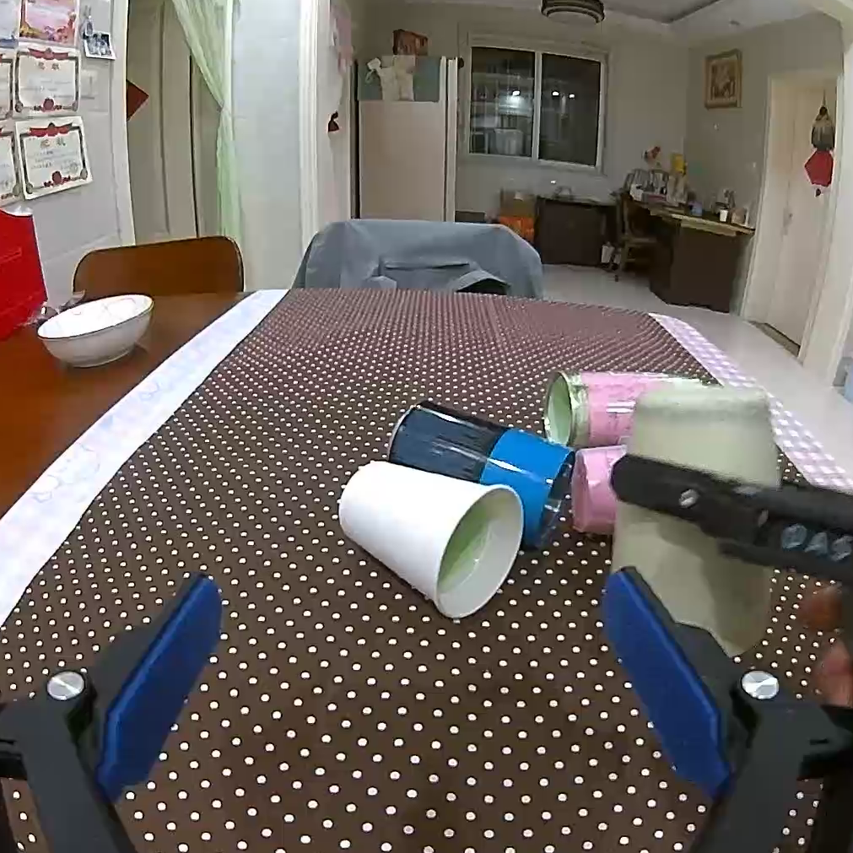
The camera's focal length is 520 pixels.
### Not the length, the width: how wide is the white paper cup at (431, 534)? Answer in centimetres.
6.1 centimetres

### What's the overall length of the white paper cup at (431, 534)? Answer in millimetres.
104 millimetres

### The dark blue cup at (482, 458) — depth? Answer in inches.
12.1 inches

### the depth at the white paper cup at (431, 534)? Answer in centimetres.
24.6 centimetres

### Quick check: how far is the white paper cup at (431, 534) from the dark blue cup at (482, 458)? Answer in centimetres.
7.6 centimetres

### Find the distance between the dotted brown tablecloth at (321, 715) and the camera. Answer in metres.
0.214 metres

